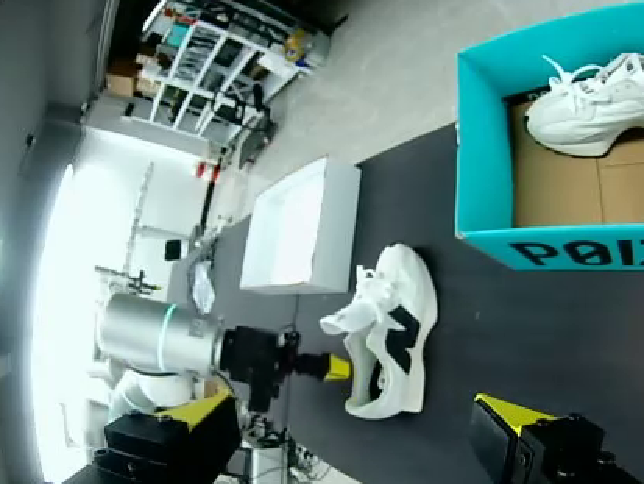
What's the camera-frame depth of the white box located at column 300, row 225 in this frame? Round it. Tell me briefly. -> It's roughly 93 cm from the lens.
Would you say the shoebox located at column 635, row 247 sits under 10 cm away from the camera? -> No.
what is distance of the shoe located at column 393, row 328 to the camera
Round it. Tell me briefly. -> About 48 cm.
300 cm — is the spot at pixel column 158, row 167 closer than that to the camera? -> No.
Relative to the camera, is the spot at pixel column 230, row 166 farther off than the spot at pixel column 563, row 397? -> Yes.
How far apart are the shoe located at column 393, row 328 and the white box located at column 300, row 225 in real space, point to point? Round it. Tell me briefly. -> Just about 51 cm.
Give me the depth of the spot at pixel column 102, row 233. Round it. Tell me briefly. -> Close to 400 cm.
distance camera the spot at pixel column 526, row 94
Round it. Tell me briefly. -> Estimated at 42 cm.
